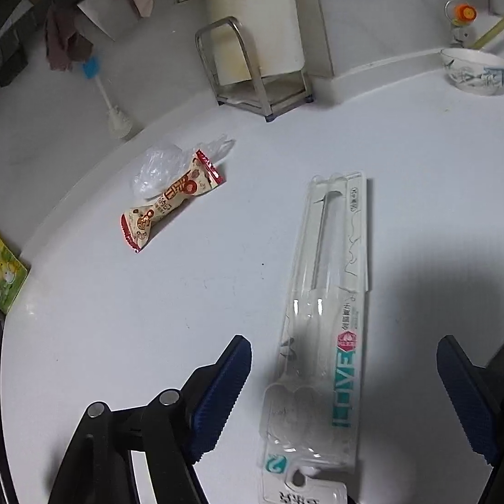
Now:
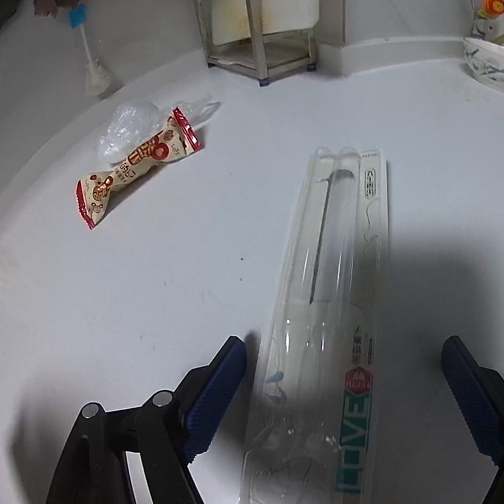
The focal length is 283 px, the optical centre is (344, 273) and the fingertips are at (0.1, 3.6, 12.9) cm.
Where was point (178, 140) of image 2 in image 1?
[203, 176]
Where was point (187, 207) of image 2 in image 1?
[217, 229]
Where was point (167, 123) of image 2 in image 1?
[192, 163]
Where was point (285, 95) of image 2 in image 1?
[288, 127]
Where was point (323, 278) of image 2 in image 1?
[321, 272]
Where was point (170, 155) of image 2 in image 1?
[198, 189]
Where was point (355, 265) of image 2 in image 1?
[344, 260]
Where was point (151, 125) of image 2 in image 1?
[178, 165]
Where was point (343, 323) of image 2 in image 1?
[335, 302]
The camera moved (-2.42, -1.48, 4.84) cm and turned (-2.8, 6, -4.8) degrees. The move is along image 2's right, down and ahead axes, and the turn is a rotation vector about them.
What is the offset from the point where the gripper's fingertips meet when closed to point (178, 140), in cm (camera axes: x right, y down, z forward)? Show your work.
Match in image 1: (203, 176)
Lens distortion: too large to triangulate
Depth: about 18.6 cm
Right of the camera: about -13.8 cm
Down from the camera: about -11.0 cm
Offset = (right, down, depth) - fingertips = (-13.8, -11.0, 18.6) - (0.1, 3.6, 12.9) = (-13.9, -14.6, 5.7) cm
Between the fingers? no
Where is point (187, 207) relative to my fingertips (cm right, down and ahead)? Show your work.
Match in image 1: (217, 229)
Lens distortion: too large to triangulate
Depth: about 16.7 cm
Right of the camera: about -10.6 cm
Down from the camera: about -4.5 cm
Offset = (right, down, depth) - fingertips = (-10.6, -4.5, 16.7) - (0.1, 3.6, 12.9) = (-10.7, -8.1, 3.8) cm
Between the fingers? no
